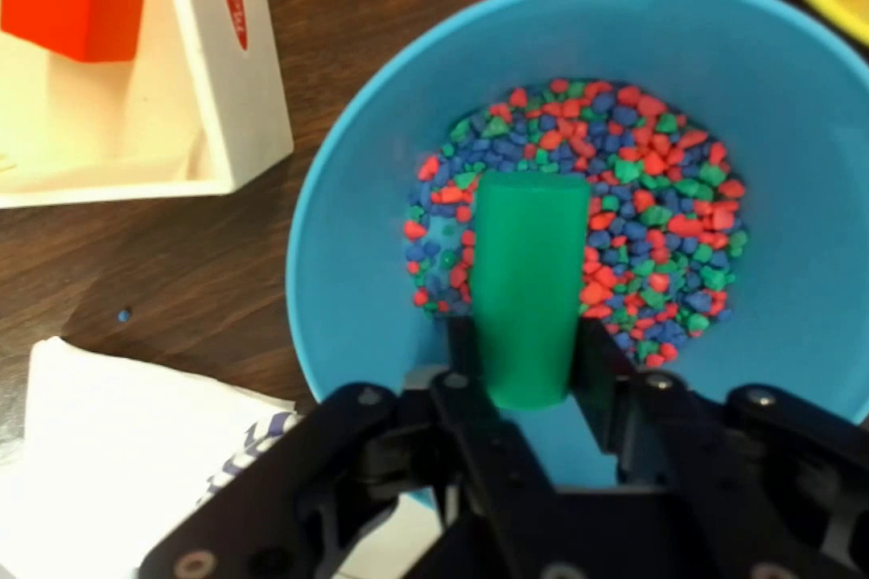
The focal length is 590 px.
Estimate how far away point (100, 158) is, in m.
0.229
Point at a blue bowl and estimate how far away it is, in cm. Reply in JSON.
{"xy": [346, 265], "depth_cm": 19.5}
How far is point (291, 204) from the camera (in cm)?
23.4
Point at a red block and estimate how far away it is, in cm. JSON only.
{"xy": [84, 25], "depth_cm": 18.2}
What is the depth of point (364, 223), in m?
0.199
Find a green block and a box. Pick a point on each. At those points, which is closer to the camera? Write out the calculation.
Green block: at (529, 281), depth ≈ 14.9 cm
Box: at (240, 104), depth ≈ 17.4 cm
Comparison: 14.9 < 17.4
Closer: green block
